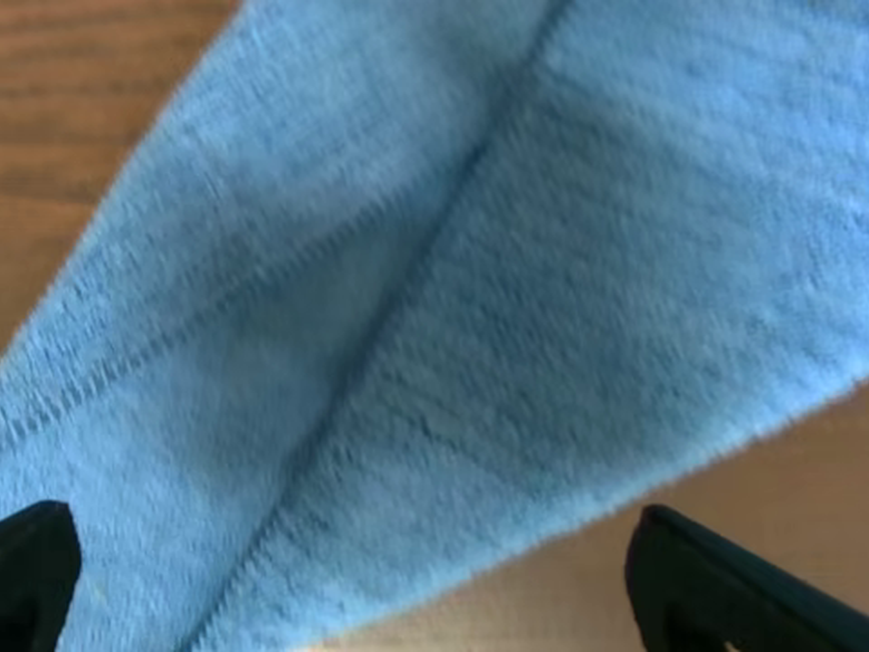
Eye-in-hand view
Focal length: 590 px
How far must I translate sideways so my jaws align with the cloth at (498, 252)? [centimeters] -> Right by 3.8 centimeters
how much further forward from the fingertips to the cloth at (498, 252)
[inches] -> 2.7 inches
